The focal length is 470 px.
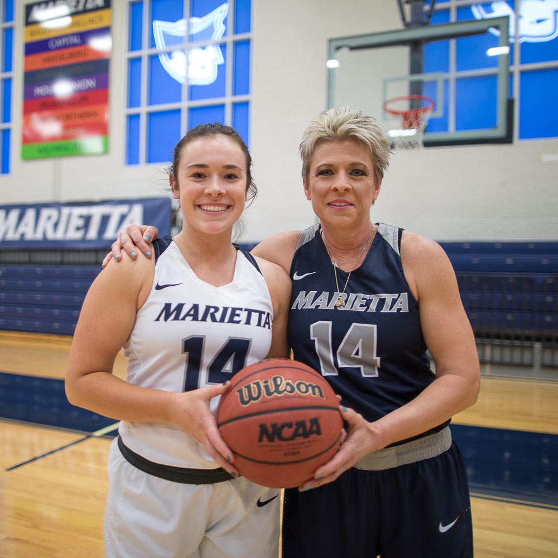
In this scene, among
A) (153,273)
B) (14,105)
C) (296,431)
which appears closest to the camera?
(296,431)

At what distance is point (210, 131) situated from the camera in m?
1.14

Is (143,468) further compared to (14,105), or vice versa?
(14,105)

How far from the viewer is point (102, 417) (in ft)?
11.3

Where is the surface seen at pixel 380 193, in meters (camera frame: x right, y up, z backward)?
(1.24, 1.04, -5.74)

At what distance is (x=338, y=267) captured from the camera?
1.25 meters

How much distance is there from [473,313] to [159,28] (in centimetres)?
576

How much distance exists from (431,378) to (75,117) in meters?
7.41

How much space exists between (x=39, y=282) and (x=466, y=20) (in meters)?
6.30

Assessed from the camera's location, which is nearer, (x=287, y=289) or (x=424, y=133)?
(x=287, y=289)

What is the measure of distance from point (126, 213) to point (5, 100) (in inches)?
137

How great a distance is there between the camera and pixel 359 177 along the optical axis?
1206 mm

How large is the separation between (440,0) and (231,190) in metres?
5.60

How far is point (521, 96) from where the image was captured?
17.1ft

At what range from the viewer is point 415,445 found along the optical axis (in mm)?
1174

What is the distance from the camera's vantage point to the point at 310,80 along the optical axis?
19.7ft

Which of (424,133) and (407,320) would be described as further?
(424,133)

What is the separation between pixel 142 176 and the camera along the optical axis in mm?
6793

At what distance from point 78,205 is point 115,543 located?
247 inches

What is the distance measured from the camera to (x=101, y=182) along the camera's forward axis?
7.05 m

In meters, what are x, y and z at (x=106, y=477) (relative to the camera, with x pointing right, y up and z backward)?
(-0.90, -1.03, -2.43)

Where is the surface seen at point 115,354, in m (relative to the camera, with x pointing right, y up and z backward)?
(-0.38, -0.18, -1.09)

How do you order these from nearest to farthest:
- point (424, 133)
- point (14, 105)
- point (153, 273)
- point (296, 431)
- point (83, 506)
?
point (296, 431) < point (153, 273) < point (83, 506) < point (424, 133) < point (14, 105)
